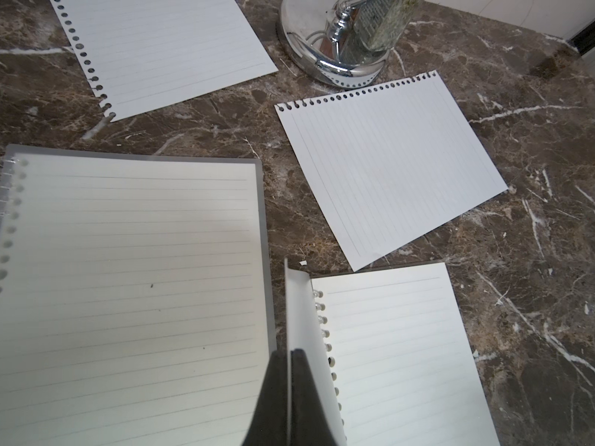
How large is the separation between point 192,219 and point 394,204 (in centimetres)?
20.1

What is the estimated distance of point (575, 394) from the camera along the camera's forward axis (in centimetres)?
26.1

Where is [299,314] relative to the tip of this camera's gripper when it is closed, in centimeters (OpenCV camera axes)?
(0.6, 1.8, 10.6)

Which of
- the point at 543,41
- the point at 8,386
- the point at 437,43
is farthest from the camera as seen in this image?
the point at 543,41

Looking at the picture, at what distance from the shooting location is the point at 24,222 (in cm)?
16.6

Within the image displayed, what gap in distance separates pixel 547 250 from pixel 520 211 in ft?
0.165

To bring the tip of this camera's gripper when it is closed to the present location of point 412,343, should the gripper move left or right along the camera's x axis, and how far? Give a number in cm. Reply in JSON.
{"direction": "right", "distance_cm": 10.5}

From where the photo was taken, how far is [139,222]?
188mm

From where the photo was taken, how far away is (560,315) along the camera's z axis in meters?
0.287

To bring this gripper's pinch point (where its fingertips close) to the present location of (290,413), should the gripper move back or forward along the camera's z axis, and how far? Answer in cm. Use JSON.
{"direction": "back", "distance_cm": 2.8}

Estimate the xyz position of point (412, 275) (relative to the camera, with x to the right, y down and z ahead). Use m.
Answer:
(0.111, 0.047, 0.247)

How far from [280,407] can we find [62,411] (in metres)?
0.169

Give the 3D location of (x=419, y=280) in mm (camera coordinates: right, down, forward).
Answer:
(117, 51, 248)

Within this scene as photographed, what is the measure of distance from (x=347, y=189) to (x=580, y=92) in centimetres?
51.0

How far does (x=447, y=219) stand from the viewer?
11.15 inches

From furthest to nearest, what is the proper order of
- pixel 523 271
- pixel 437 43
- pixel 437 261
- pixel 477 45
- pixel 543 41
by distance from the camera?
pixel 543 41 > pixel 477 45 > pixel 437 43 > pixel 523 271 > pixel 437 261

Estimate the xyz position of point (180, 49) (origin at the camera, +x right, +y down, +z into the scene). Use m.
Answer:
(-0.121, -0.167, 0.251)

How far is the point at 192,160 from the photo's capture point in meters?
0.214

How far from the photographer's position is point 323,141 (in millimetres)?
267

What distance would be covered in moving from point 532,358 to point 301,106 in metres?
0.335

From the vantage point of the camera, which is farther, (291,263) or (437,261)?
(437,261)

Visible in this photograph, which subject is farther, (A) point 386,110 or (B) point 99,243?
(A) point 386,110

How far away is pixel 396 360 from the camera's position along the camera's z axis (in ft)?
0.707

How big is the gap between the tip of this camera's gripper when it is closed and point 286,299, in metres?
0.112

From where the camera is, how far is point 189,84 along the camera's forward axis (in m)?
0.242

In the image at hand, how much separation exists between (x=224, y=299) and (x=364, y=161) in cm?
19.4

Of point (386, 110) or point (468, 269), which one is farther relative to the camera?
point (386, 110)
